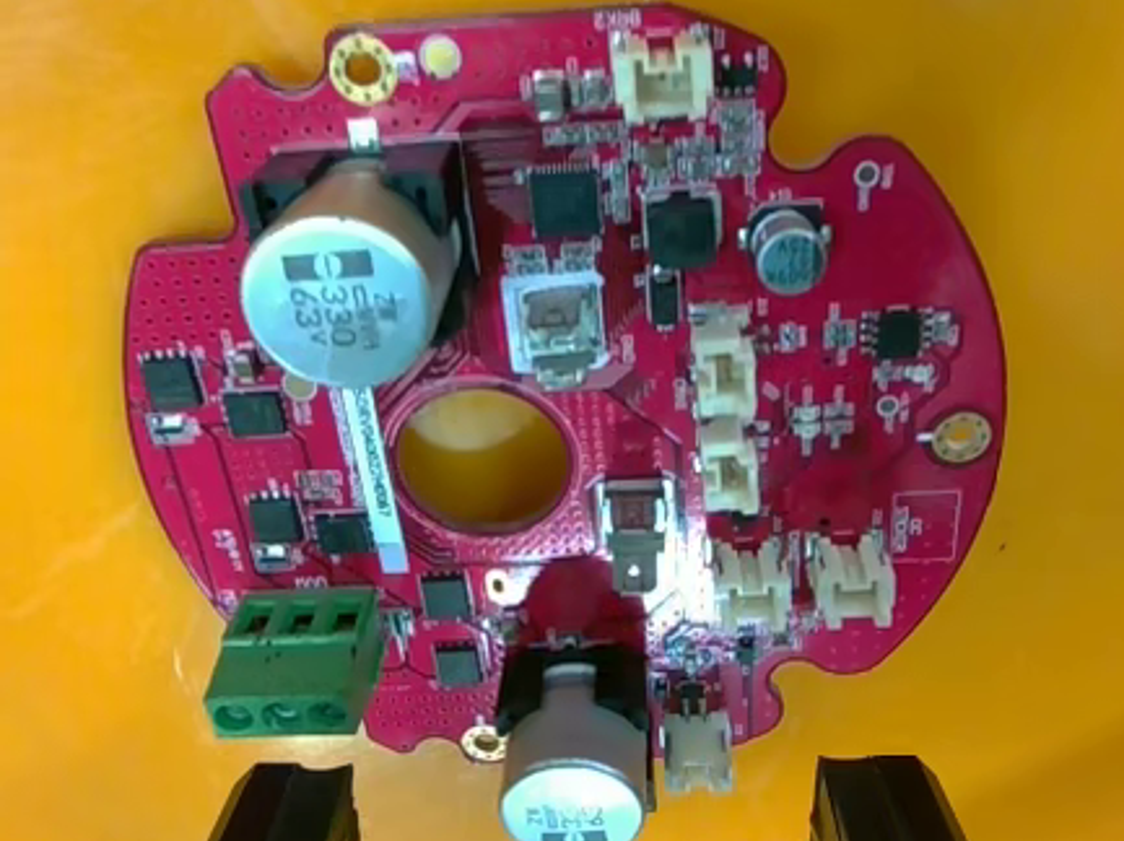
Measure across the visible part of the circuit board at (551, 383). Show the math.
Actual span: about 9.1 cm
Opposite edges: (129, 410), (1000, 355)
Span in the image = sqrt((1000 - 129)^2 + (410 - 355)^2) = 873 px
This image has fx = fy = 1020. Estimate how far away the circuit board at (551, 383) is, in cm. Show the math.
Distance from the camera = focal length * actual span / span in the image = 1020 * 9.1 / 873 = 10.6 cm
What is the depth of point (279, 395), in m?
0.104
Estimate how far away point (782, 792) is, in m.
0.150
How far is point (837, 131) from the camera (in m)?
0.106
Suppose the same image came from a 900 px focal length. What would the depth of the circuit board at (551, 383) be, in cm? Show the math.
Distance from the camera = focal length * actual span / span in the image = 900 * 9.1 / 873 = 9.4 cm
